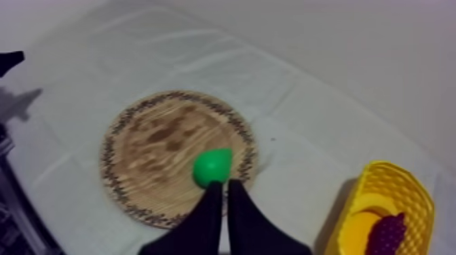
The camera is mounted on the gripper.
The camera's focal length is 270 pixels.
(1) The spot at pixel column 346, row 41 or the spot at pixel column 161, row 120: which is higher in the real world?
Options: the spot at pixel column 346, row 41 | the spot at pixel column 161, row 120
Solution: the spot at pixel column 346, row 41
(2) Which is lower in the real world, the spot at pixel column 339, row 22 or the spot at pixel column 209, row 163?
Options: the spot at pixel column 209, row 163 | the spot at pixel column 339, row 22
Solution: the spot at pixel column 209, row 163
